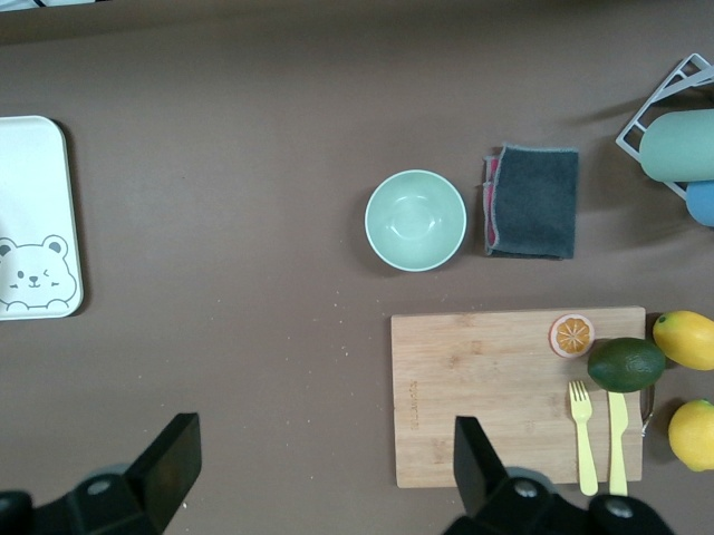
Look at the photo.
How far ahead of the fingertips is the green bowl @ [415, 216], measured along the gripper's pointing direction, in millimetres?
400 mm along the approach axis.
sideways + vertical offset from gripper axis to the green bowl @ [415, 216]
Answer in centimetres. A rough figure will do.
It's 9 cm to the right and 8 cm up in the gripper's frame.
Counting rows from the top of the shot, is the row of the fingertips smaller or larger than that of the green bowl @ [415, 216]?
The row number is larger for the fingertips.
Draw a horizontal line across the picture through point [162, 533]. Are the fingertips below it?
No.
